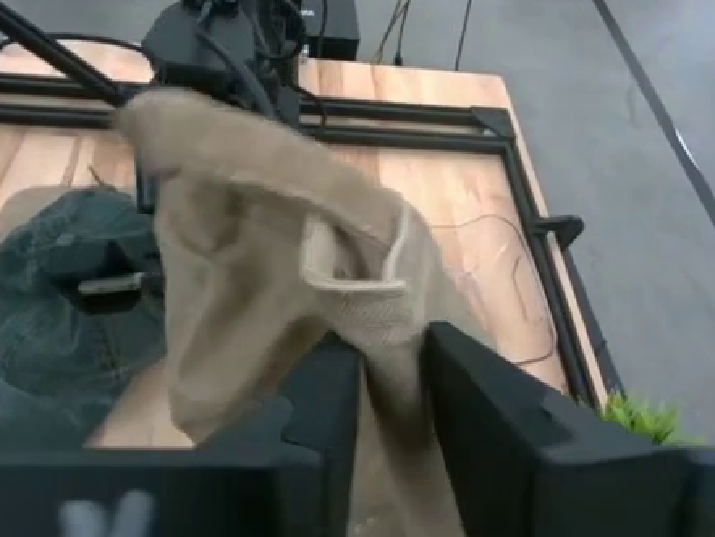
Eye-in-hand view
Tell me the sideways distance I'd have to cover to line up with the cap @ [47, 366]. Answer in centimeters. A rough figure will do. Say it as you would aloud.
=> Left by twenty-six centimetres.
What is the projected distance from the fingertips to the cap along the approach direction? Answer in centimeters. A rough figure will do. Say it as you would aloud.
=> Twenty-seven centimetres.
